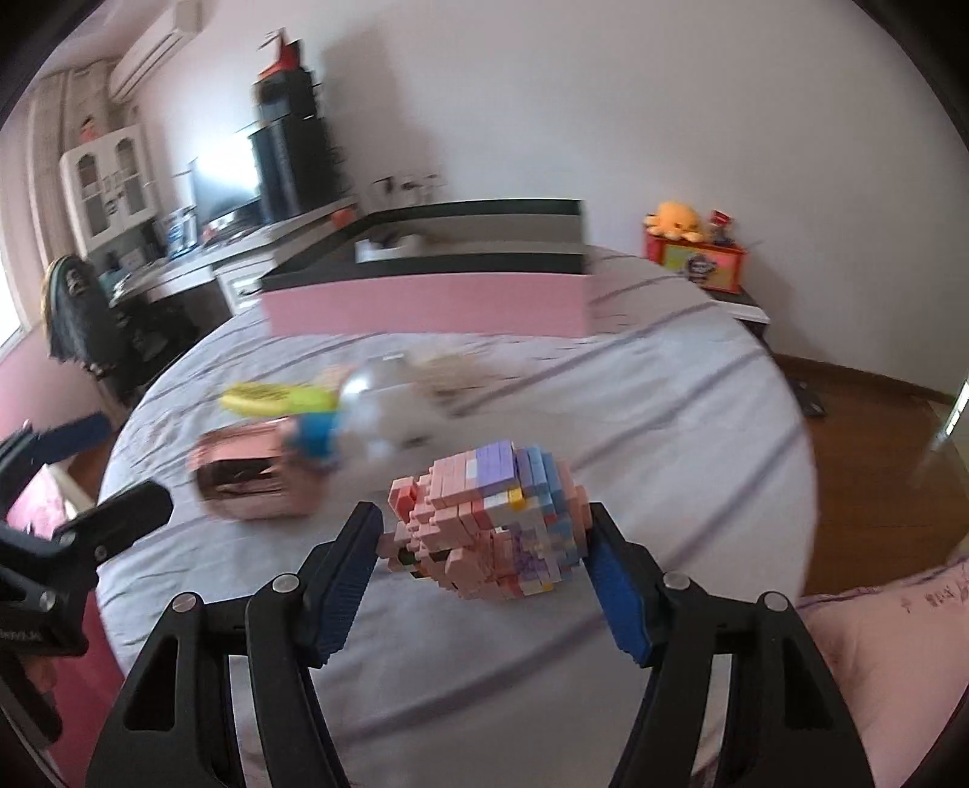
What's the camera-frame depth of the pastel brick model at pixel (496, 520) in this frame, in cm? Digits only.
8.7
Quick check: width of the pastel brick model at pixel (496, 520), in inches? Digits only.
2.2
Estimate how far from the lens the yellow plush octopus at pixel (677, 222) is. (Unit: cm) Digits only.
91.5
